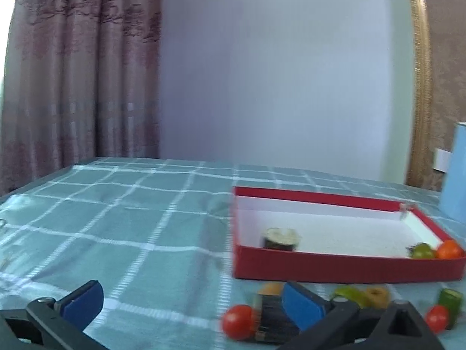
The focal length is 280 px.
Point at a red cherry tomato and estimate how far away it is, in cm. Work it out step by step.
Position in the image: (237, 320)
Opposite edges: (221, 322), (253, 322)
Size in the image = 253 − 221 = 32 px
Actual size ≈ 2.2 cm
Distance = focal length × actual size ÷ size in the image = 280 × 2.2 ÷ 32 = 19.2 cm
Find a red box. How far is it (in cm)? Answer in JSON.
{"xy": [354, 224], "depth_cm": 37.5}
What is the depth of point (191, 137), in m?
1.357
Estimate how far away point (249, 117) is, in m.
1.214
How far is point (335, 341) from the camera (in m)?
0.074
